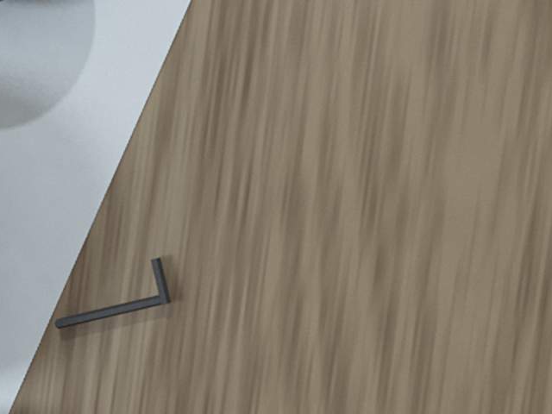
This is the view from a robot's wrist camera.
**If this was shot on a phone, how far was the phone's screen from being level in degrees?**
roughly 8 degrees

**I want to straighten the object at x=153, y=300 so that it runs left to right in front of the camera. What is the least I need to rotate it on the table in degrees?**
roughly 14 degrees

